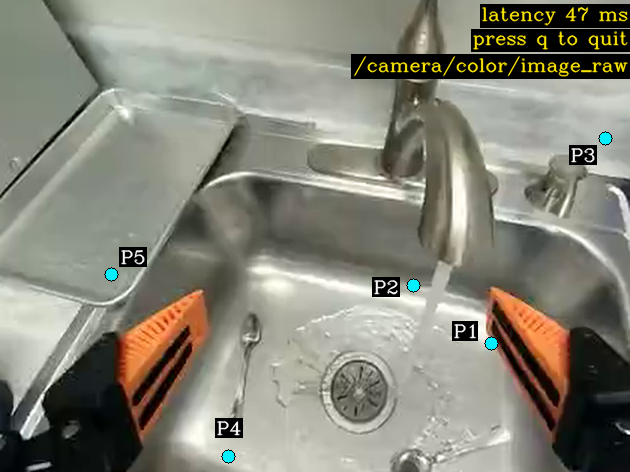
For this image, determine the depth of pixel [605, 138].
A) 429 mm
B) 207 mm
A
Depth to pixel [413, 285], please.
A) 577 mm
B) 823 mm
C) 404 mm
A
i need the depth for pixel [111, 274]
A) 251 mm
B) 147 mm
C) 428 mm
C
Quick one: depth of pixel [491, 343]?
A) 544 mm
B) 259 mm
A
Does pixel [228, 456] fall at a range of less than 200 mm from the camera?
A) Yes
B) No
B
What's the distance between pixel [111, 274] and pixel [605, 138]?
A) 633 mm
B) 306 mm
A
